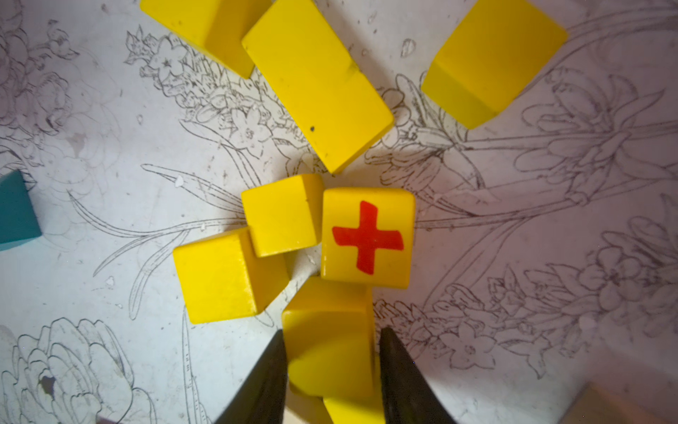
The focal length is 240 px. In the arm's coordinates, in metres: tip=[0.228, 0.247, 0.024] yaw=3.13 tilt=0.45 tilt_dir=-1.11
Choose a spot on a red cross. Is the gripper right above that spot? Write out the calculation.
Red cross: at (367, 236)
Going straight down, the gripper lands at: (334, 343)
Offset right in the picture ≈ 0.014 m
Offset up in the picture ≈ 0.043 m
Picture right, in the arm's axes = (cos(yaw), sin(yaw)) = (cos(3.13), sin(3.13)) = (-1.000, 0.012)
Picture up, in the arm's axes = (-sin(yaw), cos(yaw)) = (-0.012, -1.000)
Move = offset right * picture right + offset up * picture up = 0.014 * (-1.000, 0.012) + 0.043 * (-0.012, -1.000) = (-0.015, -0.043) m
New position = tip + move = (0.228, 0.247) + (-0.015, -0.043) = (0.213, 0.204) m
Distance to move = sqrt((-0.015)^2 + (-0.043)^2) = 0.046 m
Lined up (within 0.02 m)? 0.046 >= 0.02, so no
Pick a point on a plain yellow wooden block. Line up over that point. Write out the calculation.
Plain yellow wooden block: at (326, 314)
Going straight down, the gripper lands at: (334, 343)
Offset right in the picture ≈ 0.000 m
Offset up in the picture ≈ 0.018 m
Picture right, in the arm's axes = (cos(yaw), sin(yaw)) = (cos(3.13), sin(3.13)) = (-1.000, 0.012)
Picture up, in the arm's axes = (-sin(yaw), cos(yaw)) = (-0.012, -1.000)
Move = offset right * picture right + offset up * picture up = 0.000 * (-1.000, 0.012) + 0.018 * (-0.012, -1.000) = (0.000, -0.018) m
New position = tip + move = (0.228, 0.247) + (0.000, -0.018) = (0.228, 0.229) m
Distance to move = sqrt(0.000^2 + (-0.018)^2) = 0.018 m
Lined up before moving (within 0.02 m)? 0.018 < 0.02, so yes
